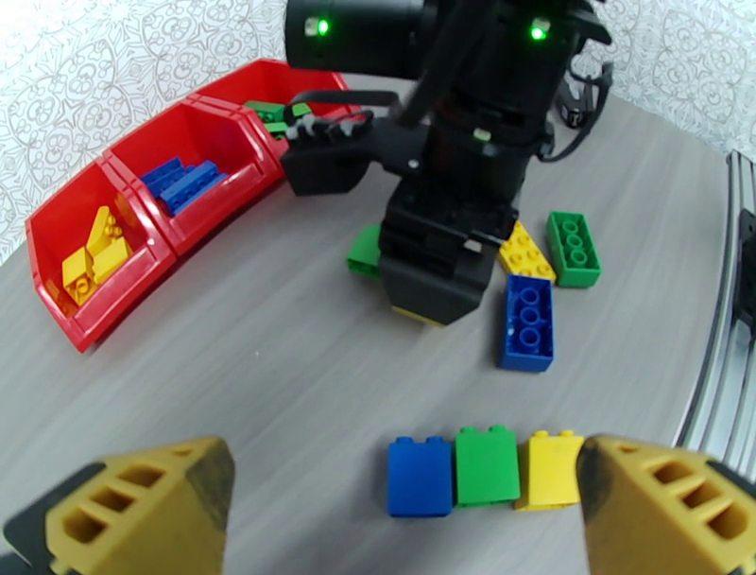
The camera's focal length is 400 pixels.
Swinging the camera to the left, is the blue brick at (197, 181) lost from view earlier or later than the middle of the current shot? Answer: Later.
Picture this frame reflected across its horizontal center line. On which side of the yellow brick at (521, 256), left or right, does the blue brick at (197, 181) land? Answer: Left.
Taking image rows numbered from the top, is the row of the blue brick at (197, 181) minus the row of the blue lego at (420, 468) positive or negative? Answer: Negative.
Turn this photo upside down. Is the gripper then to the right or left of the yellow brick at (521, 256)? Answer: Right.
